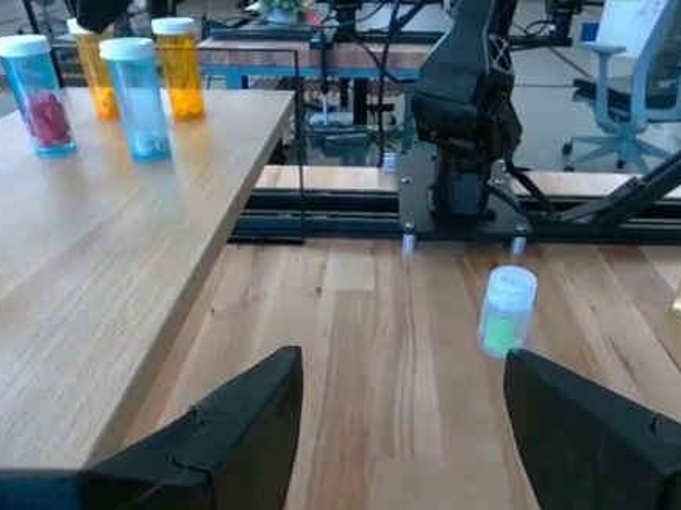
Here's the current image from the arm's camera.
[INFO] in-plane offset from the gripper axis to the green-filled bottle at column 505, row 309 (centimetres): right 8.2; down 7.7
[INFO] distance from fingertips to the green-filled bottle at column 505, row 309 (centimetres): 24.6
